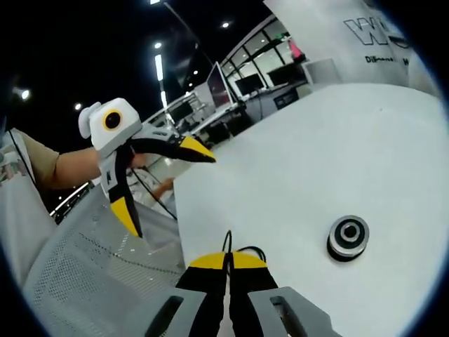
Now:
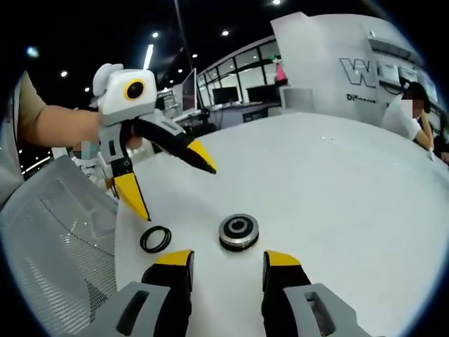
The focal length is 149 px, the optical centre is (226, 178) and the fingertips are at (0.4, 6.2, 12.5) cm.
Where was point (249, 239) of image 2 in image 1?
[361, 248]
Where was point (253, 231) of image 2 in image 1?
[364, 239]
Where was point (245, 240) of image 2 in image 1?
[357, 250]
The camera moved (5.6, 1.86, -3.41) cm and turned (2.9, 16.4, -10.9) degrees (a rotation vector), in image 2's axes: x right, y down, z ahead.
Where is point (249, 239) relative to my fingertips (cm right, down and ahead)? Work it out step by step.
Match in image 1: (361, 248)
Lens distortion: too large to triangulate
Estimated depth ≈ 13.4 cm
Right of the camera ≈ 2.3 cm
Down from the camera ≈ 5.9 cm
From the fingertips = (right, down, depth) - fingertips = (2.3, 5.9, 13.4) - (0.4, 6.2, 12.5) = (1.9, -0.3, 0.9) cm
Would closing now pinch that exact spot? maybe
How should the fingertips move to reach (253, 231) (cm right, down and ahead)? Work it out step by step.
Match in image 1: (364, 239)
Lens distortion: too large to triangulate
Estimated depth ≈ 14.0 cm
Right of the camera ≈ 2.7 cm
Down from the camera ≈ 5.3 cm
From the fingertips = (right, down, depth) - fingertips = (2.7, 5.3, 14.0) - (0.4, 6.2, 12.5) = (2.3, -0.9, 1.5) cm
Would closing now pinch that exact spot? maybe
